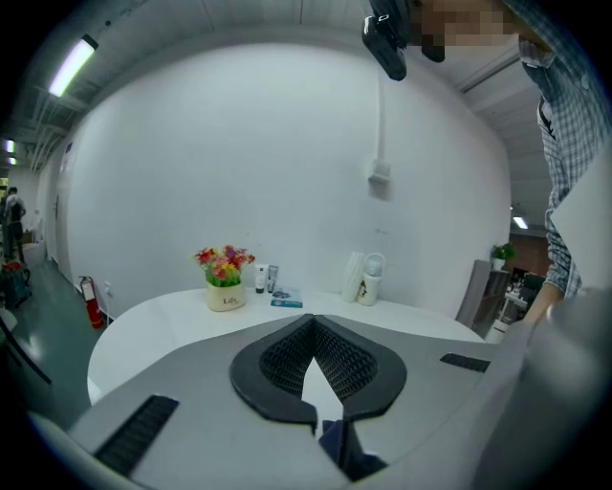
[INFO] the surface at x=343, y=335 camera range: 7.4 centimeters
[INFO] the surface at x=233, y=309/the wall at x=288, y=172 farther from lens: the wall at x=288, y=172
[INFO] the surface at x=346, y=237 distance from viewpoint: 62.0 centimeters
